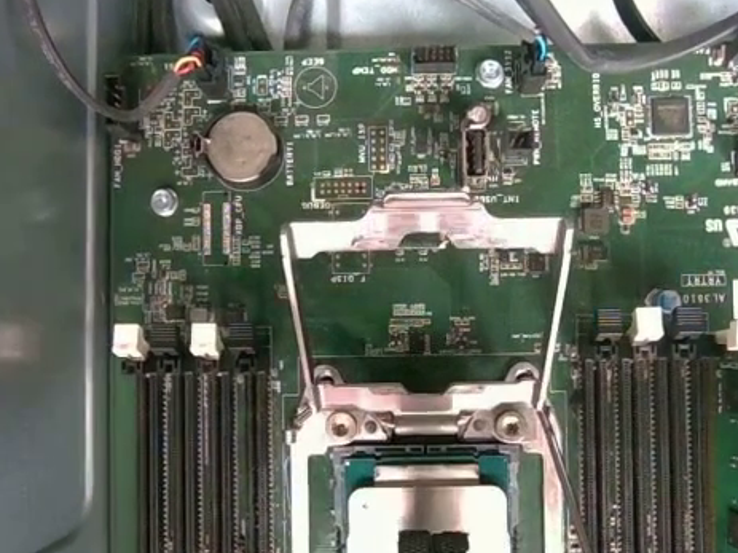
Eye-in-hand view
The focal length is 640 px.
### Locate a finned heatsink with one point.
I can't spot any finned heatsink.

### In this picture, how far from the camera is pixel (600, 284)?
~17.6 cm

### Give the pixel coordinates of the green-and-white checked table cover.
I can't find the green-and-white checked table cover in this picture.

